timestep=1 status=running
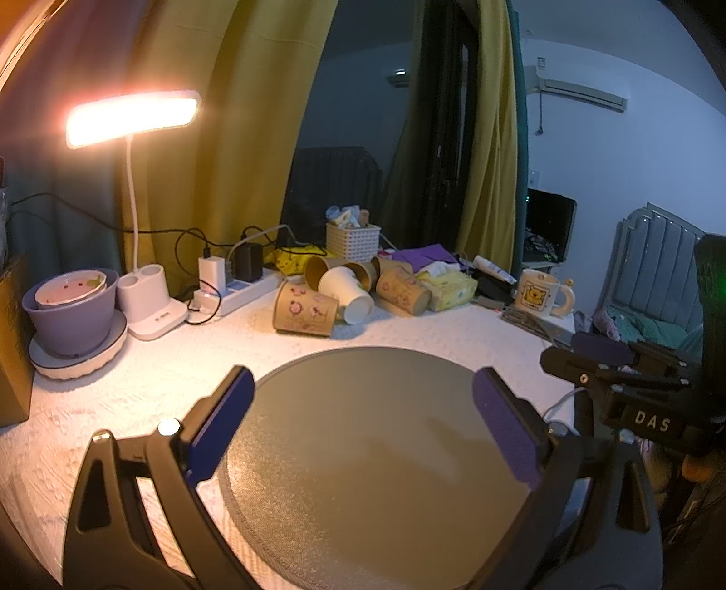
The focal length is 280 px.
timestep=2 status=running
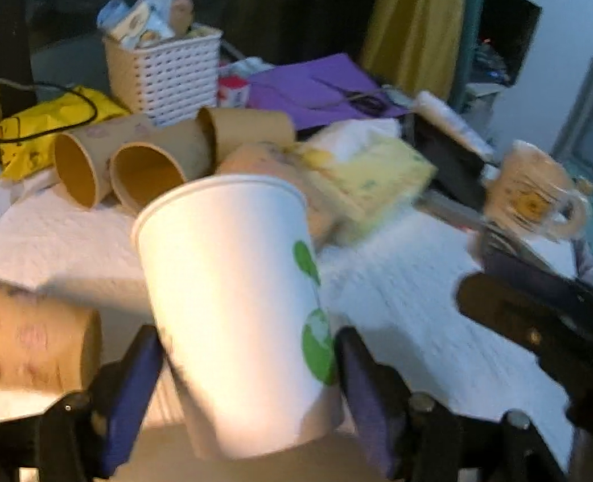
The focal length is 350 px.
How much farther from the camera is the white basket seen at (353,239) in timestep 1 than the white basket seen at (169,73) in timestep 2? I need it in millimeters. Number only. 308
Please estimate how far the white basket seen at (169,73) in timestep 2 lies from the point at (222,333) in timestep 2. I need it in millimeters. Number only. 287
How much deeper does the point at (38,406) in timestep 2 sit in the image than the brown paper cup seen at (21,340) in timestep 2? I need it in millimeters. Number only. 23
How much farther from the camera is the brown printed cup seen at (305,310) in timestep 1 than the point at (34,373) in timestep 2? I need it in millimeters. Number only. 238
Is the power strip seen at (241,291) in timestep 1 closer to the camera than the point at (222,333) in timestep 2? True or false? false
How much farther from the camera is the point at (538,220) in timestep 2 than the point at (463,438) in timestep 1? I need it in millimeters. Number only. 106
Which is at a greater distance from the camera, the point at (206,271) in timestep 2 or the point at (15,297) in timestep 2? point at (15,297) in timestep 2
